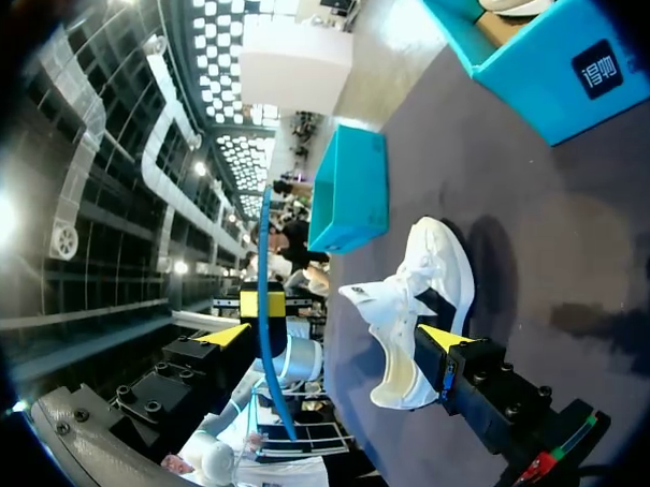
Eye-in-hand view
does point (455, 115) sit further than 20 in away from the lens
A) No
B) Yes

A

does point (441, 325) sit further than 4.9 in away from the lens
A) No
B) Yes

B

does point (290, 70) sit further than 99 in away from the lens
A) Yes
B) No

A

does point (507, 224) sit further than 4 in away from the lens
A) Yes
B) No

A

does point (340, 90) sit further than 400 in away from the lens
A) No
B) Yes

A

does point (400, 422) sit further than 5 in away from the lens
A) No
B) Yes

B

